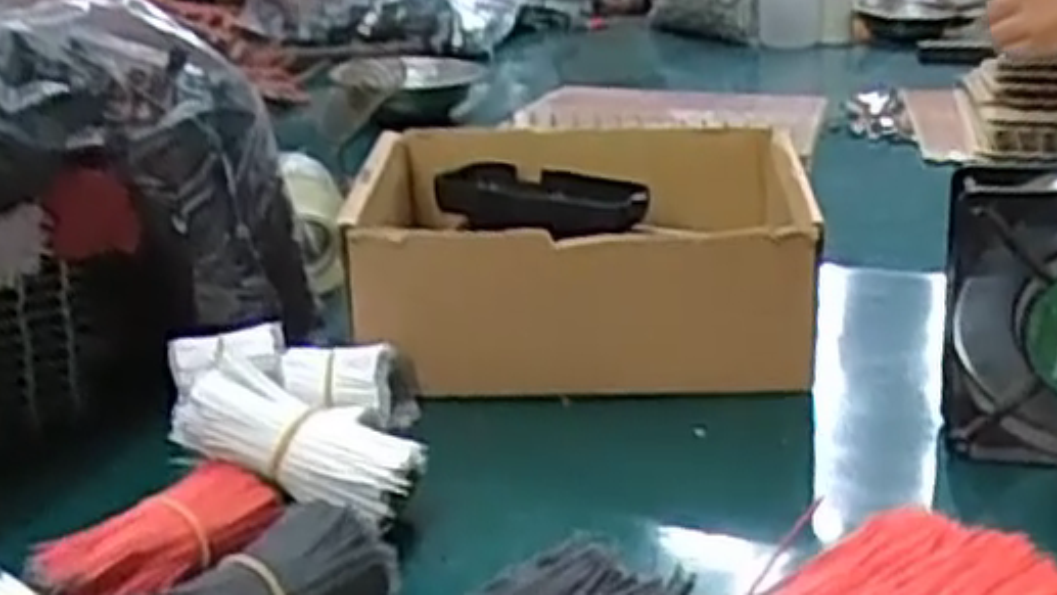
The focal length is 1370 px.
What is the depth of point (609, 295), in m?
0.661
